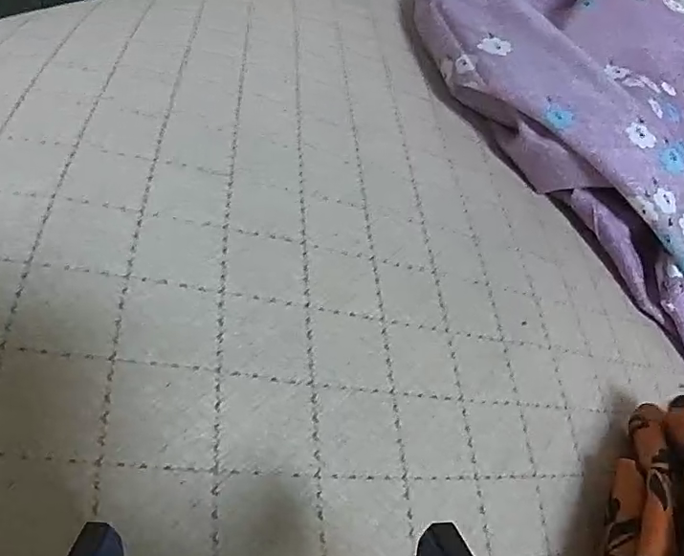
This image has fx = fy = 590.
1. If I'm looking through this camera, how far away is the spot at pixel <329, 95>?
(A) 0.314 metres (B) 0.206 metres
(A)
2. The spot at pixel <379, 520> from the spot at pixel <102, 402>, distance?
(A) 0.052 metres (B) 0.142 metres (C) 0.236 metres (D) 0.086 metres
(D)
3. From where this photo was taken, how far away is the spot at pixel <197, 496>?
(A) 0.138 metres (B) 0.033 metres (C) 0.053 metres (D) 0.086 metres
(A)
4. Need depth of the spot at pixel <102, 402> from the camera.
(A) 0.080 metres (B) 0.143 metres (C) 0.045 metres
(B)
5. How far into the scene is the spot at pixel <379, 520>, counting from the camera?
(A) 0.348 metres (B) 0.159 metres (C) 0.033 metres (D) 0.073 metres
(B)
6. distance camera the spot at pixel <562, 464>
(A) 0.213 metres (B) 0.134 metres
(A)
